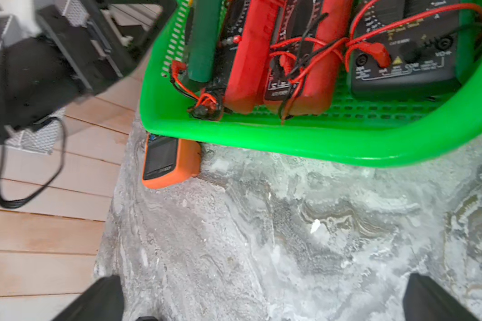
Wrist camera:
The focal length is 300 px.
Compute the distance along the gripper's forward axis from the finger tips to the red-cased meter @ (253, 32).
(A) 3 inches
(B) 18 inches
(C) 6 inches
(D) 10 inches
D
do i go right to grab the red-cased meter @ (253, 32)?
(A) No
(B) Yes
A
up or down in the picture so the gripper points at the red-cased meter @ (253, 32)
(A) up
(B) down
A
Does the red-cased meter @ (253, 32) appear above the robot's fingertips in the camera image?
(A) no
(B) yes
B
